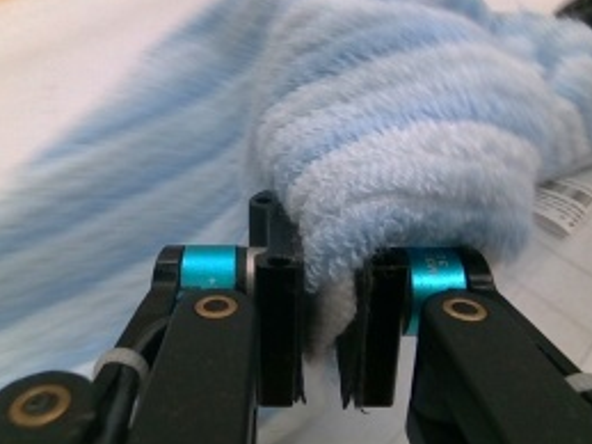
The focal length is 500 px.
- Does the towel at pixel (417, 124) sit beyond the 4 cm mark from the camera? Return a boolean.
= True
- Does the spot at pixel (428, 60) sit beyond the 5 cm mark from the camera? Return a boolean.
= True
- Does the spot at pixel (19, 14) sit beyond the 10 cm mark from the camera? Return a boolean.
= True
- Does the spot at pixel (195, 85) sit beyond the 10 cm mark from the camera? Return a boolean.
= True
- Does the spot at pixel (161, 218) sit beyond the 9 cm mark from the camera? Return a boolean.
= True
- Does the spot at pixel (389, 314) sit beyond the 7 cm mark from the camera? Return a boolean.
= True
